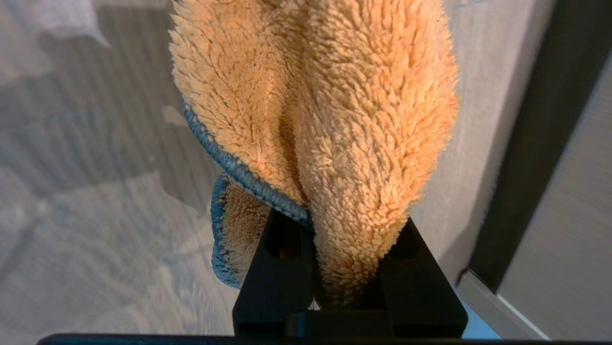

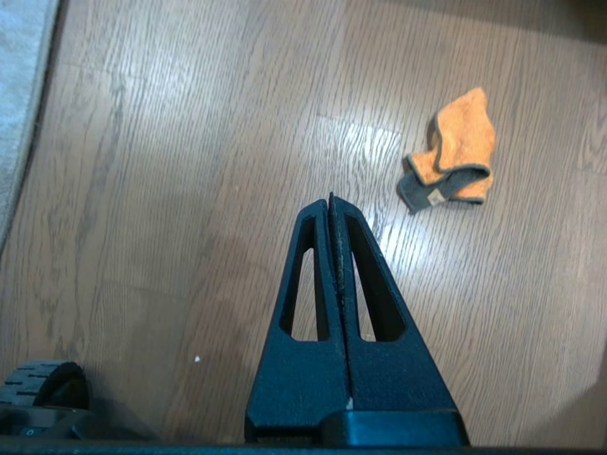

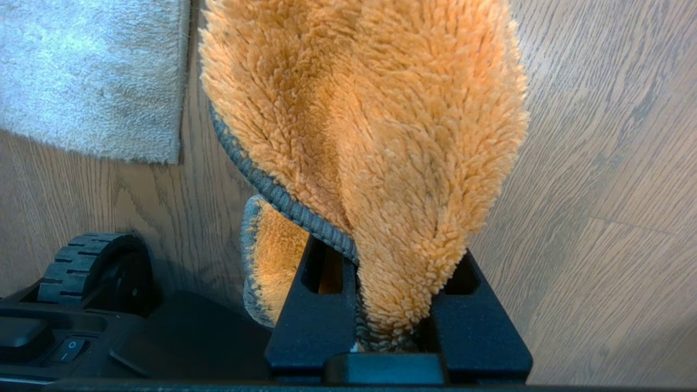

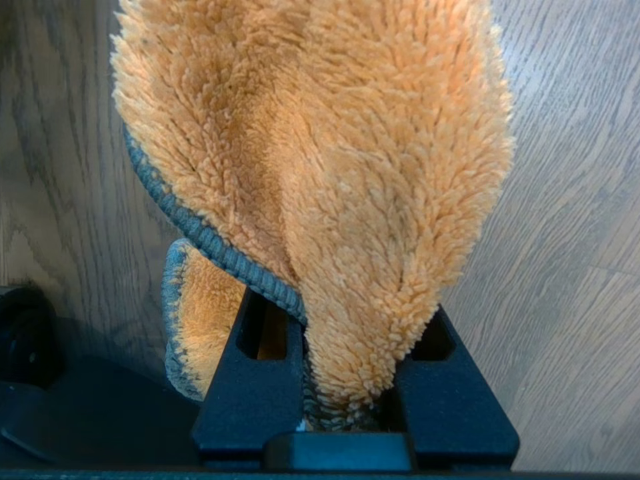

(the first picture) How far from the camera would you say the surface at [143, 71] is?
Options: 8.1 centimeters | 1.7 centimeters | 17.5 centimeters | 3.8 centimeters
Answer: 17.5 centimeters
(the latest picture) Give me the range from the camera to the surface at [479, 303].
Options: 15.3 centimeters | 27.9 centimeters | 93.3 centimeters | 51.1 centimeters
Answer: 51.1 centimeters
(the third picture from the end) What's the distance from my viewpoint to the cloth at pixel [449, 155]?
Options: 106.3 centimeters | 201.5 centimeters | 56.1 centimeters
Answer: 56.1 centimeters
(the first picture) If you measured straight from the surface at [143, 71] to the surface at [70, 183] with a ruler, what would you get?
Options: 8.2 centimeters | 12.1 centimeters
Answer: 8.2 centimeters
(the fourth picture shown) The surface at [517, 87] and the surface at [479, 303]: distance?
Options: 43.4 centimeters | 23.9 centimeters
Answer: 23.9 centimeters
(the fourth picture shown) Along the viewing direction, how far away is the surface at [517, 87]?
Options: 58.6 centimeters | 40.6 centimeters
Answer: 40.6 centimeters
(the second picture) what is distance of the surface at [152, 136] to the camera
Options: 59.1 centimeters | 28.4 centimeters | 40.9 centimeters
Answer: 59.1 centimeters
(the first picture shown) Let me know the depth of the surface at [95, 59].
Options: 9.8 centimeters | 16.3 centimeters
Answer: 16.3 centimeters
